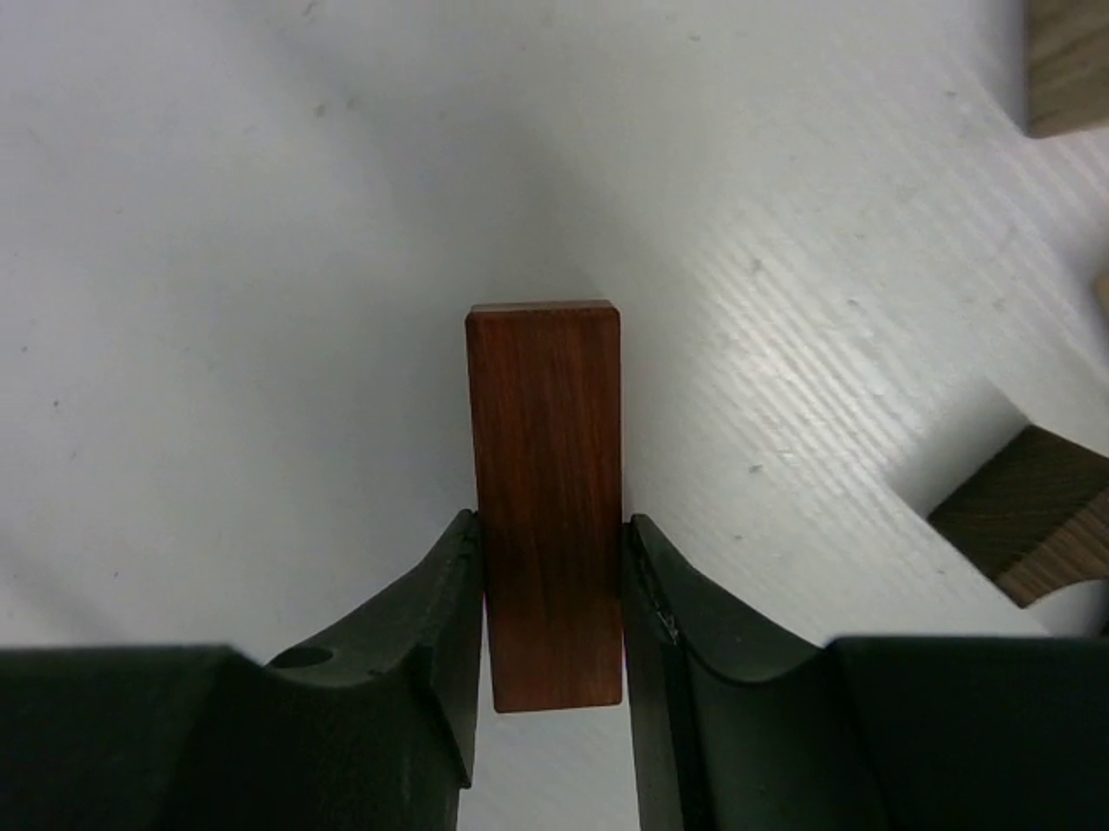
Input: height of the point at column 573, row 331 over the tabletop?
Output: 0.02 m.
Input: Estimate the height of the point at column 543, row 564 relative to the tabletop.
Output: 0.02 m.
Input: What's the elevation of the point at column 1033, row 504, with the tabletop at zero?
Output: 0.02 m.
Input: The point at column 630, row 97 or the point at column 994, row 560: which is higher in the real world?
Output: The point at column 994, row 560.
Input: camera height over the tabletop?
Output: 0.14 m.
